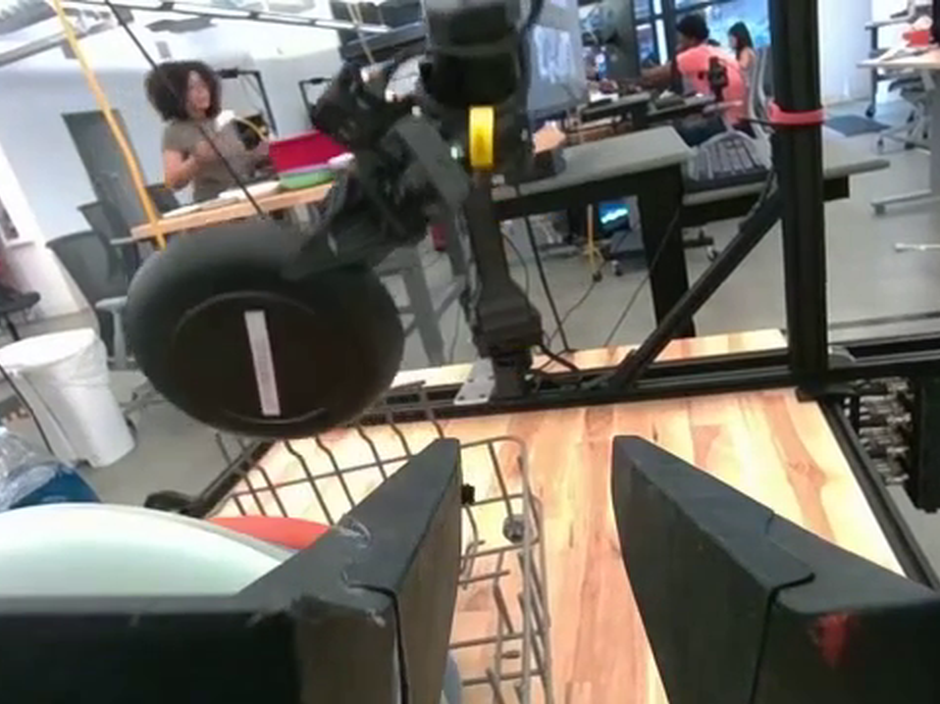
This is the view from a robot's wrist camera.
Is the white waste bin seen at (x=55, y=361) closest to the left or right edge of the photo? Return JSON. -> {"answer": "left"}
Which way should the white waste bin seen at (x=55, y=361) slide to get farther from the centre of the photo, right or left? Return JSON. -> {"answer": "left"}
